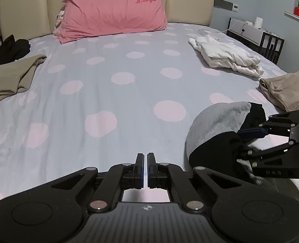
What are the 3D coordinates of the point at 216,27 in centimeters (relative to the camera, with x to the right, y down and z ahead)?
(68.1, -94.7, 137.3)

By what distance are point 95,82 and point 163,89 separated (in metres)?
0.19

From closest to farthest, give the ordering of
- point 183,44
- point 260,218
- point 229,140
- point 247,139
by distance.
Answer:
1. point 260,218
2. point 229,140
3. point 247,139
4. point 183,44

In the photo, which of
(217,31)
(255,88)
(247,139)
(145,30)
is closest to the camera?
(247,139)

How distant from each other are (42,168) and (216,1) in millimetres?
1762

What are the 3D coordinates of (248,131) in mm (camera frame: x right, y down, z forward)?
(167, 19, 240)

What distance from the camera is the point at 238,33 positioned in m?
1.27

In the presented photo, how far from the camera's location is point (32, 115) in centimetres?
32.0

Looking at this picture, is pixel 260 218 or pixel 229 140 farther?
pixel 229 140

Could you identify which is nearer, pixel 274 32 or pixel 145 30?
pixel 145 30

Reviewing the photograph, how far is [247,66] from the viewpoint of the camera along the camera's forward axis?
0.50m

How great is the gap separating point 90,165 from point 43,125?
0.522 feet

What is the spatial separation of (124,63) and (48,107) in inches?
11.20

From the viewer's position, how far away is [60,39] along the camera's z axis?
76.9 centimetres

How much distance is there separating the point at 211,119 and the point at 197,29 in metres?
1.06

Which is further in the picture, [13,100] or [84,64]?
[84,64]

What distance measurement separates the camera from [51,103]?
35.6cm

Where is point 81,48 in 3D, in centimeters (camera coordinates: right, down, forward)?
(-31.6, -34.0, 66.1)

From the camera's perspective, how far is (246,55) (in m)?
0.51

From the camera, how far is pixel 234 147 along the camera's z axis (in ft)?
0.67

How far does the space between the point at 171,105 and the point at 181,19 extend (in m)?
1.18

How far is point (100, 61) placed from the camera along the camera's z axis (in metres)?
0.54

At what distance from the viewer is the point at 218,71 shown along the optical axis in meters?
0.52
